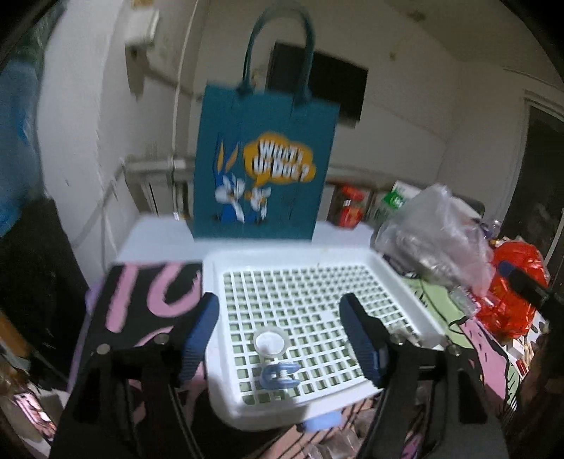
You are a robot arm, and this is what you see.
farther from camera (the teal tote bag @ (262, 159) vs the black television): black television
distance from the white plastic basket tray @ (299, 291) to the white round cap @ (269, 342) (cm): 10
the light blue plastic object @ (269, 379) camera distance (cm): 18
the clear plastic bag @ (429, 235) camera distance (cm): 40
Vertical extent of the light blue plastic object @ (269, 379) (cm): 3
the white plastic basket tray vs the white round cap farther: white plastic basket tray
